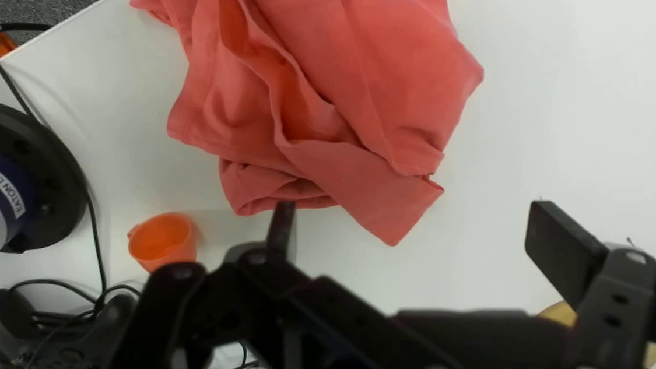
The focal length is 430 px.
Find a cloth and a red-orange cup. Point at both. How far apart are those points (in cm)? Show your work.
Cloth: at (334, 76), depth ≈ 25.9 cm
Red-orange cup: at (163, 236), depth ≈ 41.5 cm
Offset across the image ≈ 20.6 cm
Depth offset = 41.5 − 25.9 = 15.6 cm
Straight-line distance = √(offset across the image² + depth offset²) = √(20.6² + 15.6²) = 25.8 cm
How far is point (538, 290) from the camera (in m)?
0.473
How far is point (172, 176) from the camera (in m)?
0.414
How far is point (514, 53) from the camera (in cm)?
35.4
